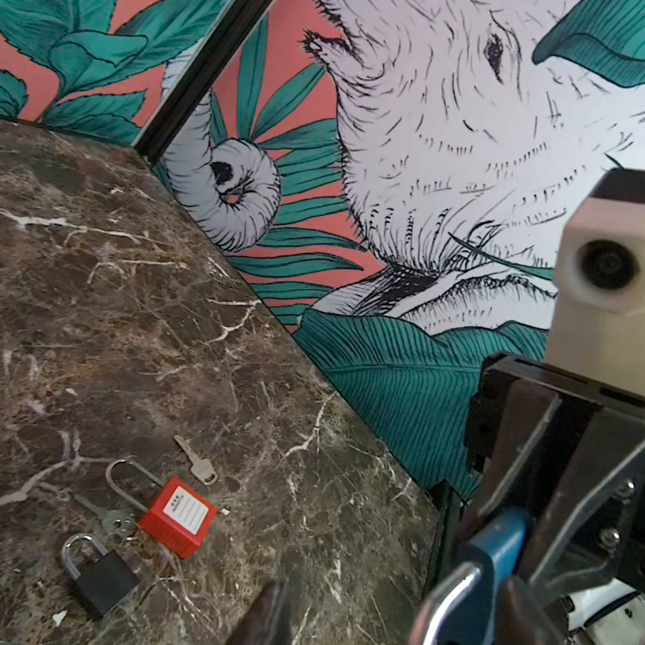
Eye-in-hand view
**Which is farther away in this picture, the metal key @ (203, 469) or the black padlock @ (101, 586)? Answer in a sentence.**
As for the metal key @ (203, 469) and the black padlock @ (101, 586), the farther away is the metal key.

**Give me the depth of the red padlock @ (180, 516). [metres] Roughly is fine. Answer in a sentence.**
In camera coordinates, the red padlock @ (180, 516) has a depth of 0.36 metres.

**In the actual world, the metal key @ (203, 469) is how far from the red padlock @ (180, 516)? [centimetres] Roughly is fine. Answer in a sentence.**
The actual distance between the metal key @ (203, 469) and the red padlock @ (180, 516) is close to 7 centimetres.

